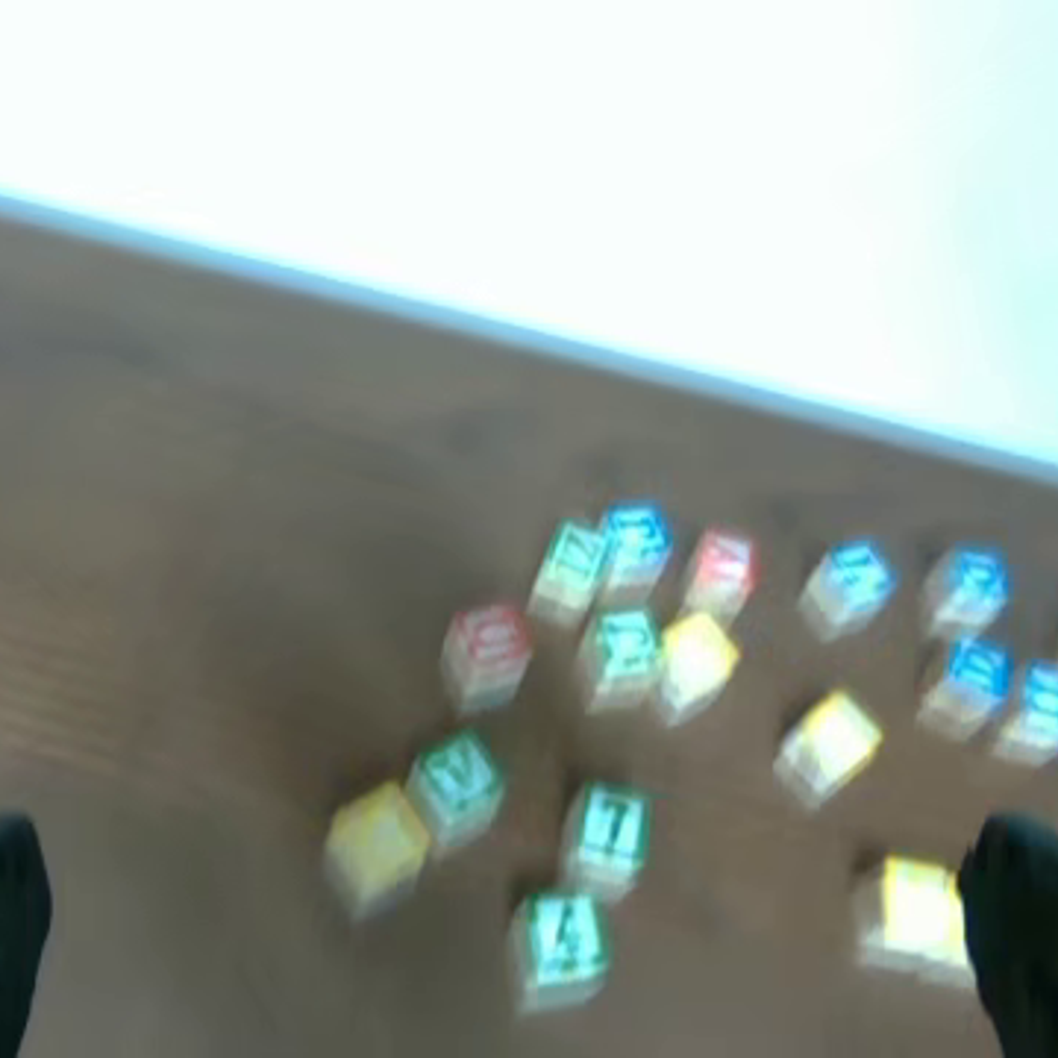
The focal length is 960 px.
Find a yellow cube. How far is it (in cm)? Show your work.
Location: (827, 750)
Opposite edges: (789, 786), (864, 712)
Span in the image = sqrt((864 - 789)**2 + (786 - 712)**2) = 105 px
Real span ~ 5.2 cm
Distance from the camera = focal length * real span / span in the image = 960 * 5.2 / 105 = 47.5 cm
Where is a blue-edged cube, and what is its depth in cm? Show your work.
Location: (853, 583)
Opposite edges: (811, 624), (881, 553)
Span in the image = sqrt((881 - 811)**2 + (624 - 553)**2) = 100 px
Real span ~ 5.4 cm
Distance from the camera = focal length * real span / span in the image = 960 * 5.4 / 100 = 51.8 cm
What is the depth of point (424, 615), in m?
0.483
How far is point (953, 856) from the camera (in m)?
0.459
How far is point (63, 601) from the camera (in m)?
0.452
